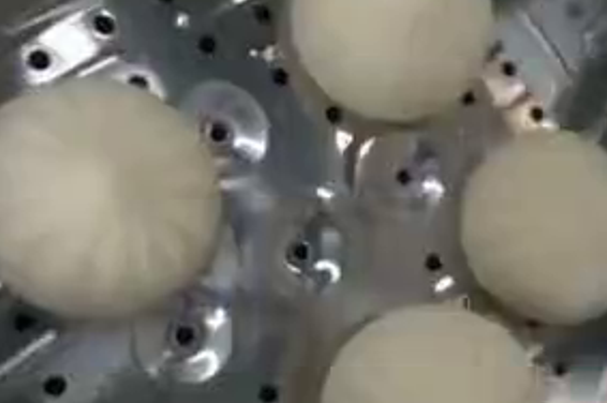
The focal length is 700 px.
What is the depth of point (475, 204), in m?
0.263
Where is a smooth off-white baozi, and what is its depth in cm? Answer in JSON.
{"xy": [91, 174], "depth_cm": 18.8}
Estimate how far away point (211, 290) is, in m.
0.244
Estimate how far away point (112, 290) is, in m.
0.197
